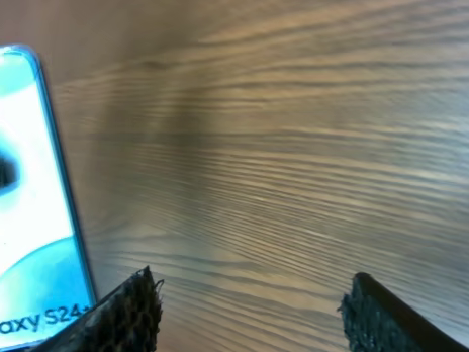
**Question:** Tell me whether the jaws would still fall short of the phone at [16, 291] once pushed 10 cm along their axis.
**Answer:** No

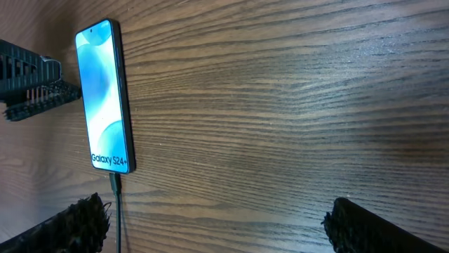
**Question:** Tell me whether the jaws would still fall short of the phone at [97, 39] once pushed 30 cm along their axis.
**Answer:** No

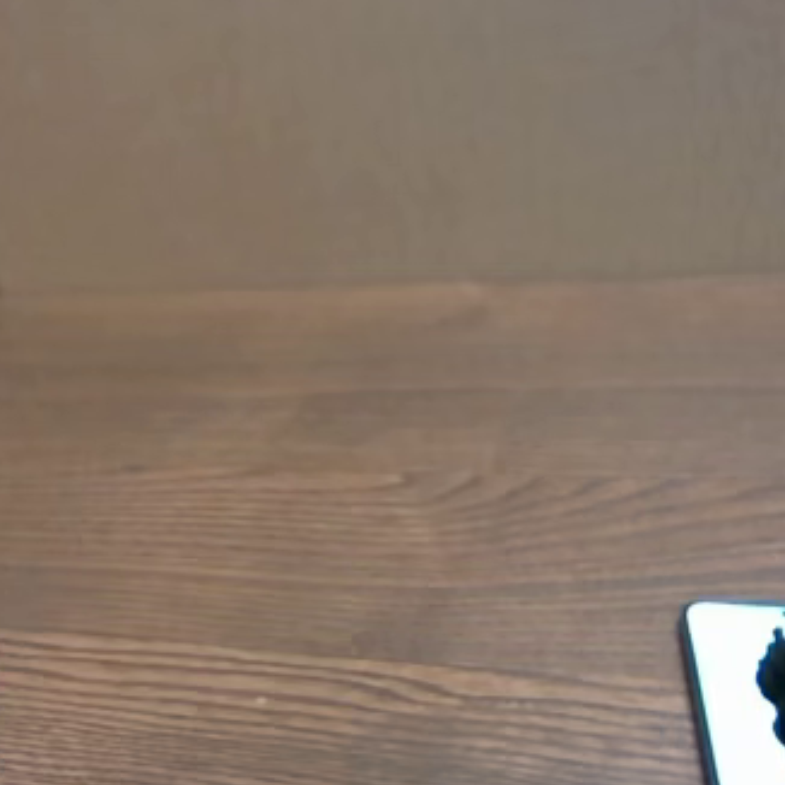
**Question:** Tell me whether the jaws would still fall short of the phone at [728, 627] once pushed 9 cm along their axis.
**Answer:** Yes

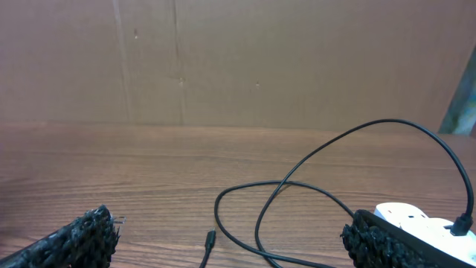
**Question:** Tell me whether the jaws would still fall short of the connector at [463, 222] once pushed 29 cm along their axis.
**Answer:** No

